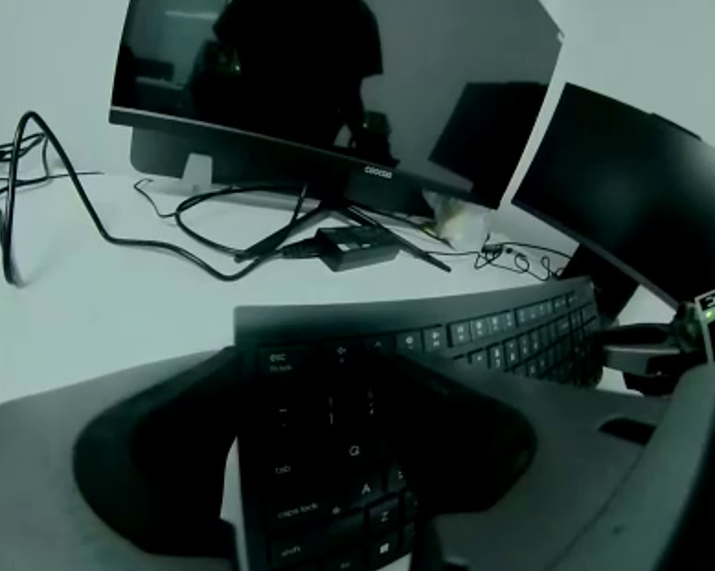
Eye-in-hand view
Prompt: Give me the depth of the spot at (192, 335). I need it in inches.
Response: 7.0 inches

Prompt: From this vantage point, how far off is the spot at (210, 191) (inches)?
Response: 13.0 inches

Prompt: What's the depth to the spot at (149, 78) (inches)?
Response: 5.9 inches

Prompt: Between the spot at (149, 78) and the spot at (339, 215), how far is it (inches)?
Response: 12.3 inches

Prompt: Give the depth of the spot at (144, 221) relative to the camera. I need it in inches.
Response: 9.2 inches

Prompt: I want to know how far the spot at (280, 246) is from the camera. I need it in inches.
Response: 11.6 inches

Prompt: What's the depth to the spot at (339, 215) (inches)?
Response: 16.4 inches

